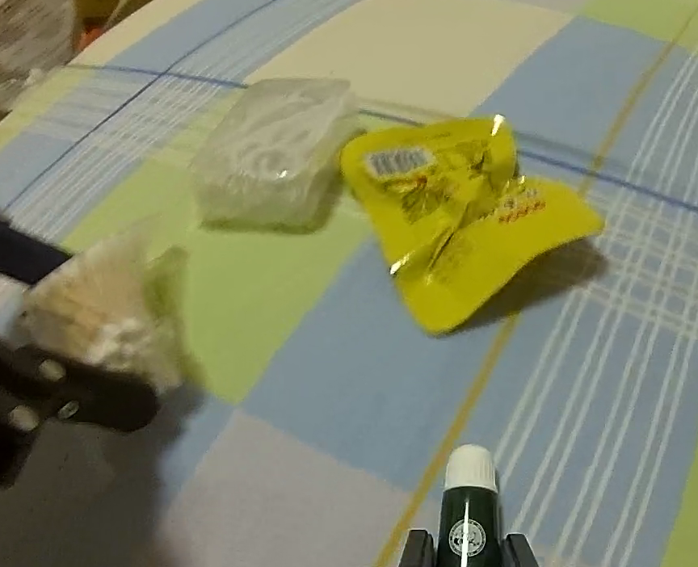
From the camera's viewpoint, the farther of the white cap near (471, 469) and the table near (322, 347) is the table.
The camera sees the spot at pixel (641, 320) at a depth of 7.9 inches.
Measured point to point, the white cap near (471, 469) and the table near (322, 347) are 2.9 inches apart.
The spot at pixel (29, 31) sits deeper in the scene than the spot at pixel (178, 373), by 30.4 inches.
